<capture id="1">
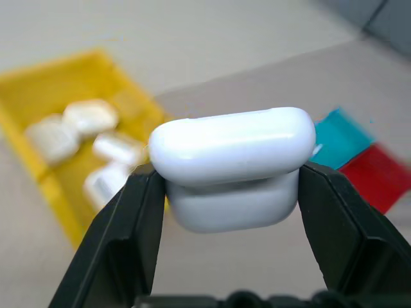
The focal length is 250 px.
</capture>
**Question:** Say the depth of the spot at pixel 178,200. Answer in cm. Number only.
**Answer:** 8.9

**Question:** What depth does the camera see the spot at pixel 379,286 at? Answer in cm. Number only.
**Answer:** 6.1

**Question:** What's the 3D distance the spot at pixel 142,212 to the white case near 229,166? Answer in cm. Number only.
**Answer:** 2.8

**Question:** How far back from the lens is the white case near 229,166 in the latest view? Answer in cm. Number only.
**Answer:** 7.4

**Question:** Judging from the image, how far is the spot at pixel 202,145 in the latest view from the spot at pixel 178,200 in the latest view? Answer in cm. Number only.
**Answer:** 2.6

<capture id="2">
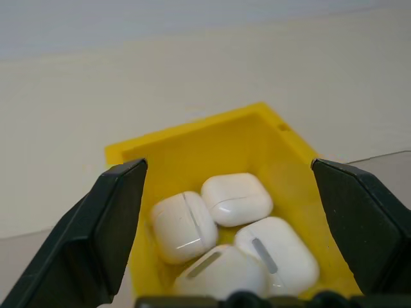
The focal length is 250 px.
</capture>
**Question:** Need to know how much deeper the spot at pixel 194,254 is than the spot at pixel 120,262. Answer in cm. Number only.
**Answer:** 9.5

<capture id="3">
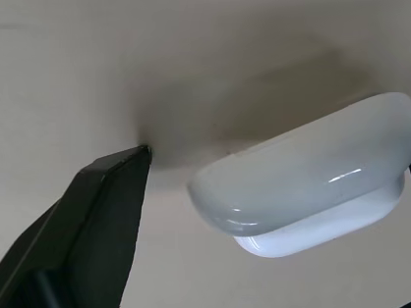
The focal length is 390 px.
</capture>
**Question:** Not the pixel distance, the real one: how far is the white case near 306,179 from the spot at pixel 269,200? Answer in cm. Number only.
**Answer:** 0.8

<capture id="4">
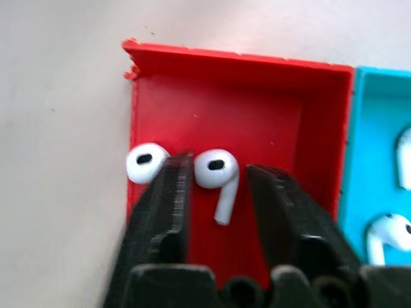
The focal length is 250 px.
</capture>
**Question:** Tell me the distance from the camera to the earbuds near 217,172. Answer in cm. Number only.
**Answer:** 9.7

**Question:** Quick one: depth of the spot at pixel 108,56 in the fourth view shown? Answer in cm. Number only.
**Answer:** 9.8

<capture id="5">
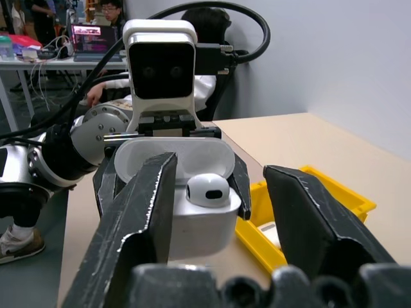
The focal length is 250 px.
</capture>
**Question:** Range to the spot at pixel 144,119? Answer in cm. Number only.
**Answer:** 16.9

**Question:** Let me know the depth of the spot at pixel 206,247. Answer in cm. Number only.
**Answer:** 12.0

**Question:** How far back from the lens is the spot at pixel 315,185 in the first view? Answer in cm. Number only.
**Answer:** 8.1

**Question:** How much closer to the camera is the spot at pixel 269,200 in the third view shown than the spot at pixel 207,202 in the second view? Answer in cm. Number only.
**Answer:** 10.9

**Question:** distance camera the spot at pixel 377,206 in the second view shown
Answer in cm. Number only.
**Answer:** 6.7

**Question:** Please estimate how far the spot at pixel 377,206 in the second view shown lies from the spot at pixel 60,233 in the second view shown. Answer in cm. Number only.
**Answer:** 8.1

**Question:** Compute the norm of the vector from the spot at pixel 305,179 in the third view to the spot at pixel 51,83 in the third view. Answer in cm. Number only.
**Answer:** 5.9

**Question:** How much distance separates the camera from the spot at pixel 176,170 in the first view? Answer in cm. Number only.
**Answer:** 7.5

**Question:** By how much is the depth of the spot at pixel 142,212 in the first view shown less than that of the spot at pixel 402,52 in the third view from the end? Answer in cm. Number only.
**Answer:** 2.3

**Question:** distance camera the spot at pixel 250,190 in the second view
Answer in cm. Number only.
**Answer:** 18.9

